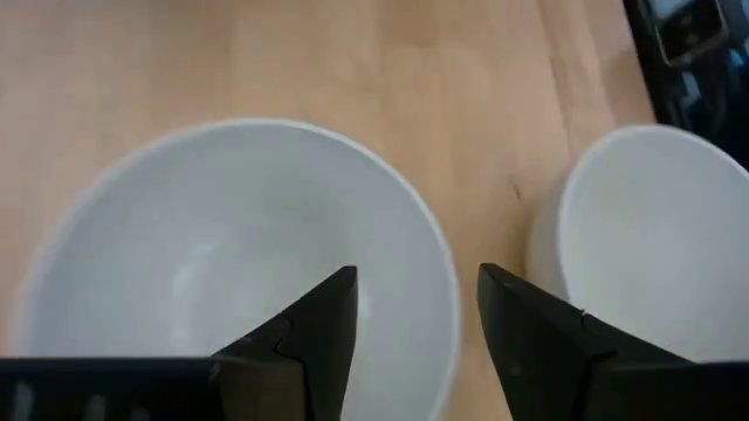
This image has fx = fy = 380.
The sideways correction needed to align the end effector with the bowl seen at x=253, y=204 is 7.2 cm left.
Counting only the direction the gripper points, the bowl seen at x=253, y=204 is ahead of the jaw tips by 8.0 cm.
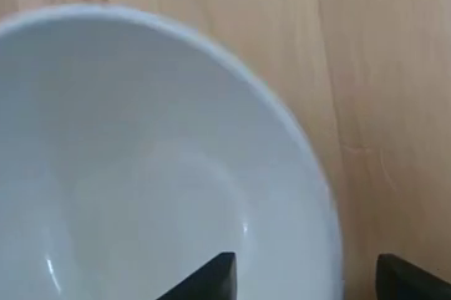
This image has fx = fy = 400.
The sideways correction needed to align the end effector with the bowl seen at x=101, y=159 is 8.8 cm left.
Counting only the direction the gripper points, the bowl is ahead of the jaw tips by 7.7 cm.
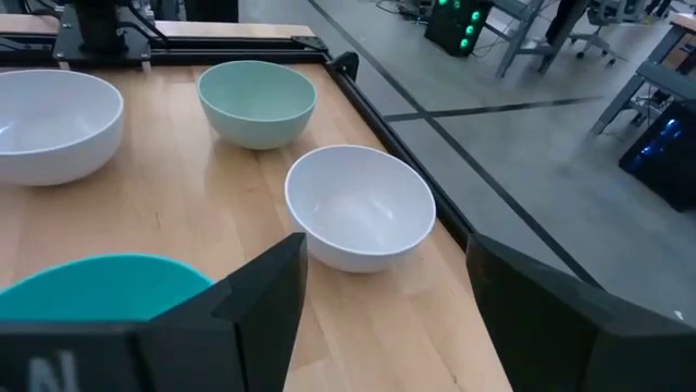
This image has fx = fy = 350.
Counting only the direction the gripper points, the bowl seen at x=359, y=196 is ahead of the jaw tips by 30.0 cm.
